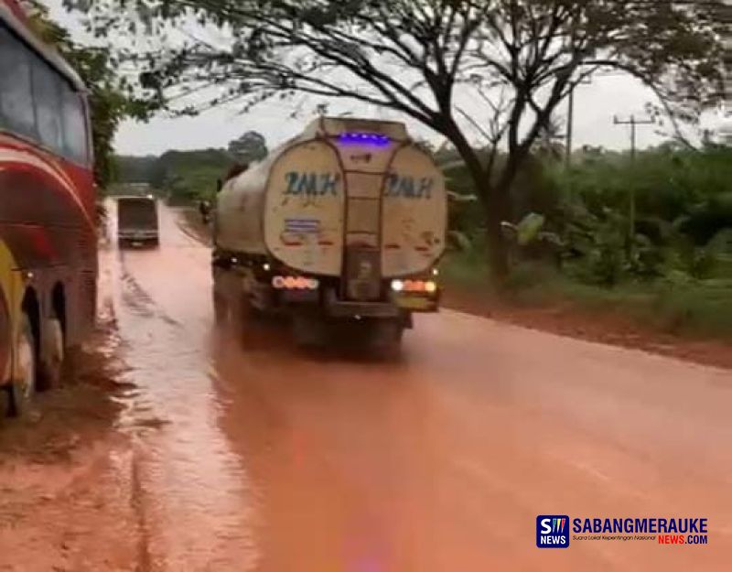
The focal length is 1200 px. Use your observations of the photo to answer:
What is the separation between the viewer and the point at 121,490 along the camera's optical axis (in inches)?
318

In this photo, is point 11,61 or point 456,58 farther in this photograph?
point 456,58

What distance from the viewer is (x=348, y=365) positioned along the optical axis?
48.9 ft

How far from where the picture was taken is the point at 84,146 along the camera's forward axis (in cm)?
1362

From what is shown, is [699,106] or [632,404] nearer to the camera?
[632,404]

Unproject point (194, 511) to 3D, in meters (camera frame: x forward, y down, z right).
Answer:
(7.50, 1.41, -1.08)

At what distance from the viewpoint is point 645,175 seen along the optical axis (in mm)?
35469

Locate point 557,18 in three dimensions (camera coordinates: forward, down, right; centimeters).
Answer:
(2311, -516, 370)

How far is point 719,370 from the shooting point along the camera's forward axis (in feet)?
49.8

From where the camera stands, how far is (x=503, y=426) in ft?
34.4

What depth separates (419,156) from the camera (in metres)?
15.8

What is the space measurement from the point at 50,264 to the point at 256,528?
4965 mm

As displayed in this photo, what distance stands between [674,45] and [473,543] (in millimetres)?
16827

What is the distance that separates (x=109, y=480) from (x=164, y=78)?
55.7 ft

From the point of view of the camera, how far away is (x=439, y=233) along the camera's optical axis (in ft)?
52.1

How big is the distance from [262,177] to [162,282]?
613 inches

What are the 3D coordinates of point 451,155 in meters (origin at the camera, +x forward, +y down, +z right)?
(41.25, -4.51, 2.95)

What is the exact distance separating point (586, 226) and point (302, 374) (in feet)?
63.6

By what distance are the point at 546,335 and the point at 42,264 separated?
10946 millimetres

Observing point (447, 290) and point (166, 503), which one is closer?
point (166, 503)

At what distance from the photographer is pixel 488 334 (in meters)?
19.9

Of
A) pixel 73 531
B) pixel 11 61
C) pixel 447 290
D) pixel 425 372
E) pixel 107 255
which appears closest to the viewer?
pixel 73 531

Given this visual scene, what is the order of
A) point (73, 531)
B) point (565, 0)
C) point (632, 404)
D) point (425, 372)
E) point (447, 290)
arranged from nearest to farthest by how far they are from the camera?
point (73, 531), point (632, 404), point (425, 372), point (565, 0), point (447, 290)
